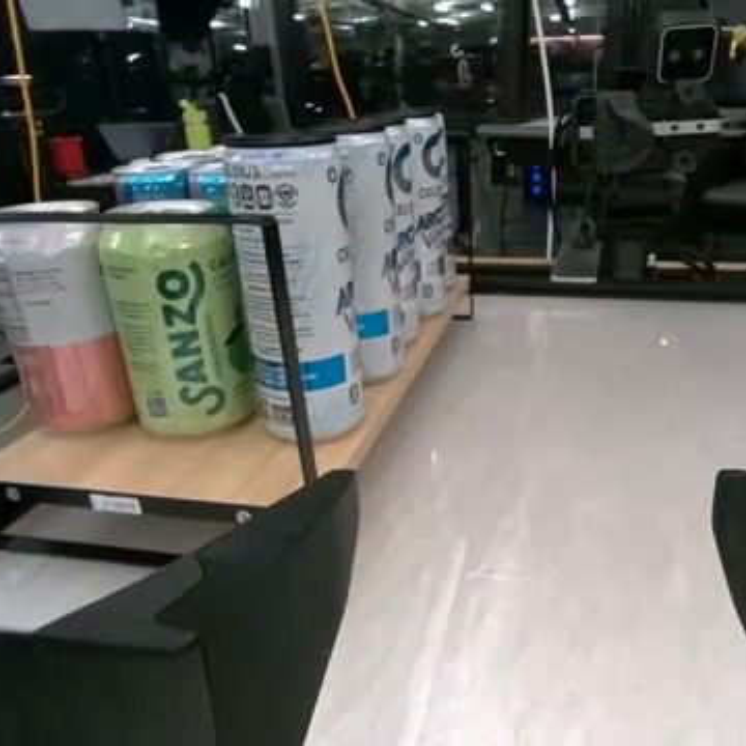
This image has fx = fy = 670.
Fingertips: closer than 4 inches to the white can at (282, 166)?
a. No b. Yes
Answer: a.
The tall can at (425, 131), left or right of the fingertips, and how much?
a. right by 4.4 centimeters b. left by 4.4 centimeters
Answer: b.
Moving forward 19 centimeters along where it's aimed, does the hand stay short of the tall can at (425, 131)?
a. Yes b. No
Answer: a.
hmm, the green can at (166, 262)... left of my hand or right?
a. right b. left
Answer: b.
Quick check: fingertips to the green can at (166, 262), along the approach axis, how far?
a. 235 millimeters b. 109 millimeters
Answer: a.
